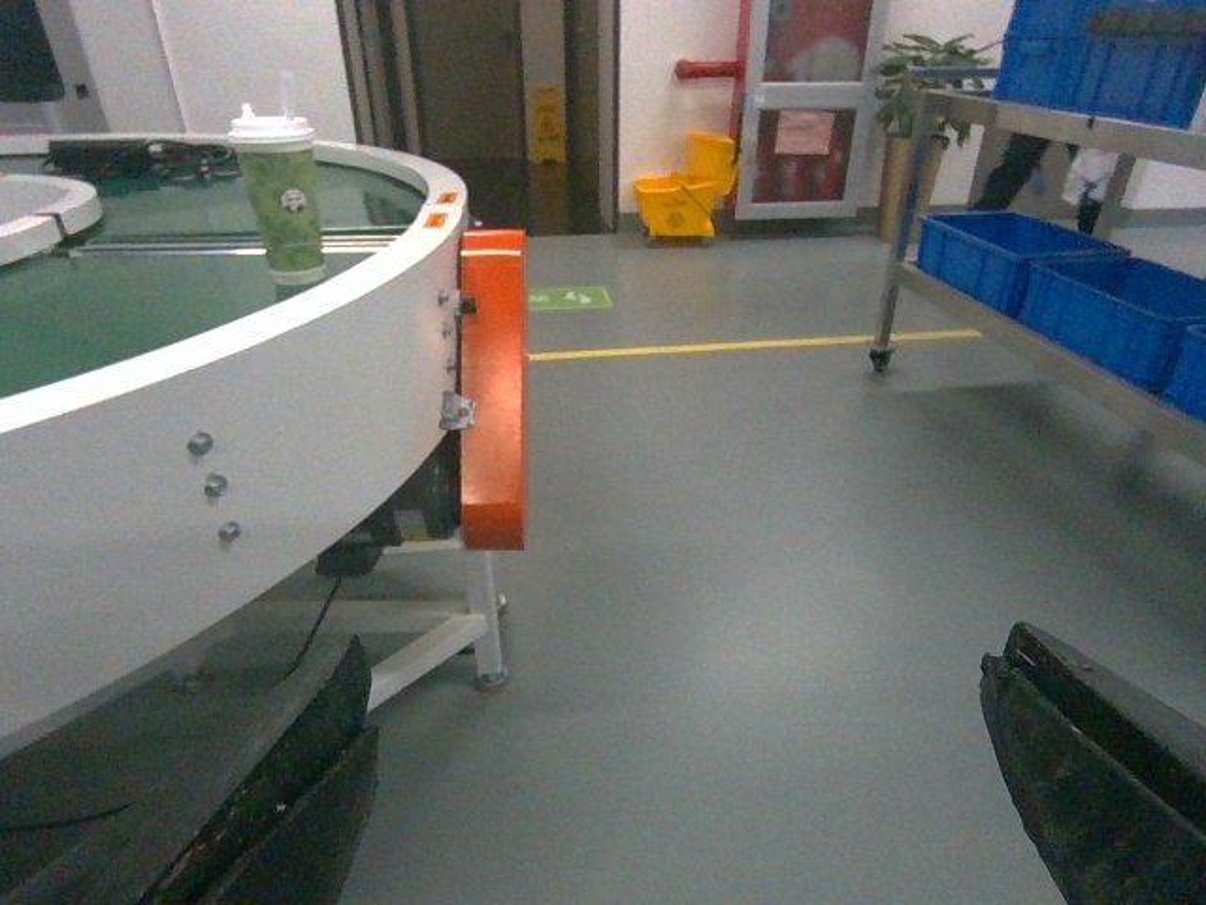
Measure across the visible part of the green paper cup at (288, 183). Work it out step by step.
True size ≈ 7.9 cm
Opposite edges: (247, 196), (315, 175)
Size in the image = √((315 − 247)² + (196 − 175)²) = 71 px
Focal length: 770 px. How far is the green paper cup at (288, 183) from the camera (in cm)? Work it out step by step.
Depth = focal length × true size ÷ size in the image = 770 × 7.9 ÷ 71 = 85.7 cm
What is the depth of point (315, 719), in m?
0.085
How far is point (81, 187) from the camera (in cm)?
121.0
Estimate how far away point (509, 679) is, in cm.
143.8
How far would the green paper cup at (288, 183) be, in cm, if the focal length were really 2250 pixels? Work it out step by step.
Depth = focal length × true size ÷ size in the image = 2250 × 7.9 ÷ 71 = 250.4 cm
